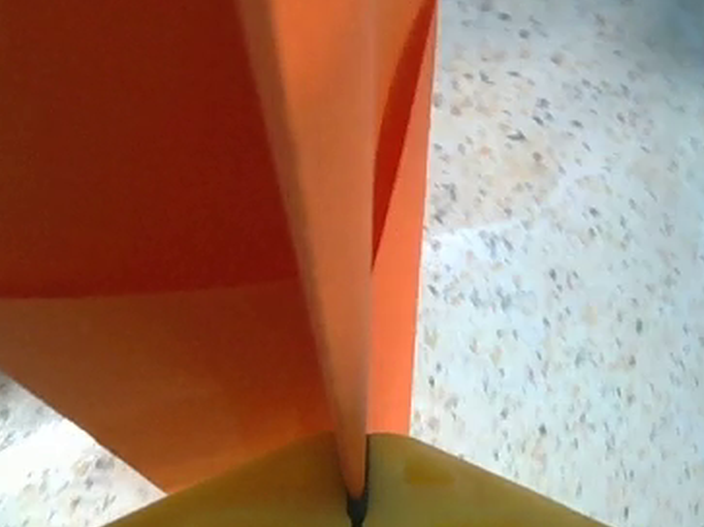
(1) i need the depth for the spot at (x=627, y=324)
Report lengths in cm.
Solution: 21.3 centimeters
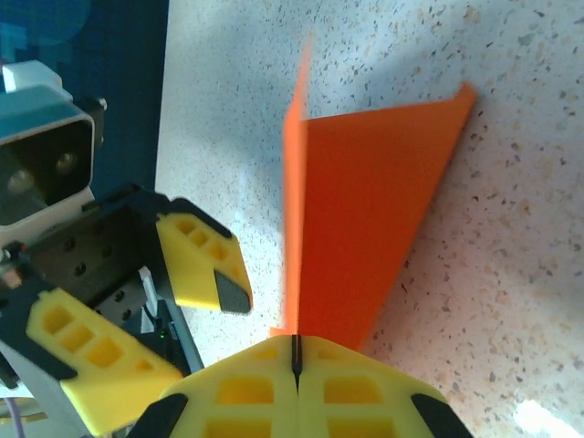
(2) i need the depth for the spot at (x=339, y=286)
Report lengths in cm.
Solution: 16.1 centimeters
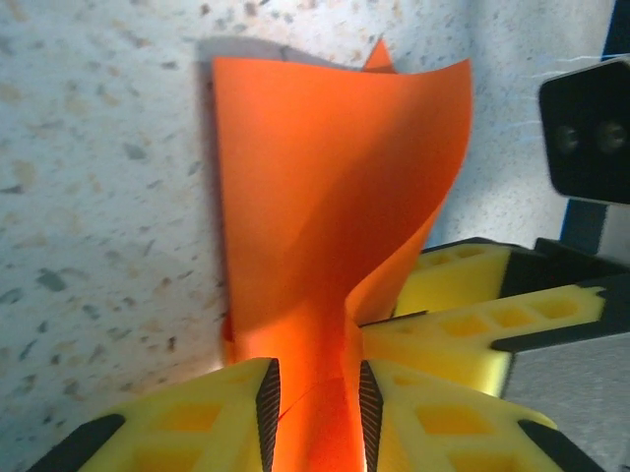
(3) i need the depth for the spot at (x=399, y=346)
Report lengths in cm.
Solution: 9.4 centimeters
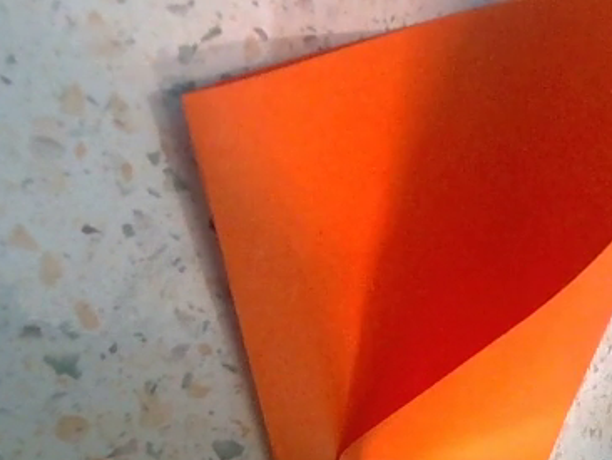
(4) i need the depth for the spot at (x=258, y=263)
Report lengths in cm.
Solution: 7.3 centimeters
